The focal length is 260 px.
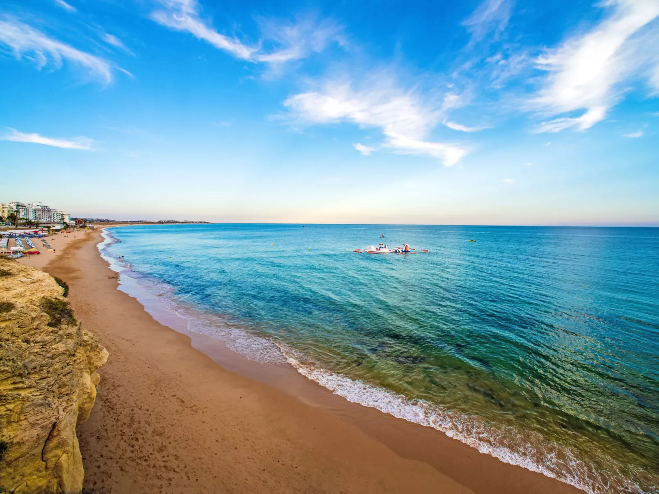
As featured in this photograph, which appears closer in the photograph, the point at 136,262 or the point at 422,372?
the point at 422,372

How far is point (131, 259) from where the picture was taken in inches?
1868

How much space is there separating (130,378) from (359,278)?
24.6 m

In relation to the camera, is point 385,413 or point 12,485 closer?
point 12,485

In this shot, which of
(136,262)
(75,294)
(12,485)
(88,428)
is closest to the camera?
(12,485)

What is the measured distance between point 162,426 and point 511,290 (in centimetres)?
3018

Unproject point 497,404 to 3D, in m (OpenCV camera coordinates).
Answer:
(6.89, 6.46, 10.61)

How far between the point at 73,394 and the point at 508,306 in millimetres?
26195

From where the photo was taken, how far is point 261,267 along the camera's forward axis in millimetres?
39625

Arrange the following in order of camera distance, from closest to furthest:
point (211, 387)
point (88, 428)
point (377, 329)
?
point (88, 428)
point (211, 387)
point (377, 329)

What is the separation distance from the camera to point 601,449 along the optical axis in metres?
8.60

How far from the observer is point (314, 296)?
24609mm

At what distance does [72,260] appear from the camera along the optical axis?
4134 cm

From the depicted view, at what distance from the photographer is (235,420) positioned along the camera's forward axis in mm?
9242

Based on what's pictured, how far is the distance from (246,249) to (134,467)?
61.8 meters

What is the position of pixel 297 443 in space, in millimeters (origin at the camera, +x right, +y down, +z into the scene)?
(-1051, 6423, 8438)

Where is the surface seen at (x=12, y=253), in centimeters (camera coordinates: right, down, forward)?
(-4827, 100, 3934)

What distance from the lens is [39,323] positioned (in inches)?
196

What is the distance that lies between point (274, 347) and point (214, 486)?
829cm

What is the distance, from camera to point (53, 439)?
4.80m

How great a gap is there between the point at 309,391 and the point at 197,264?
3679 cm

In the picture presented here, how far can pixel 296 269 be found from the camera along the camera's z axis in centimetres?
3797

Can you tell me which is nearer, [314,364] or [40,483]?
[40,483]
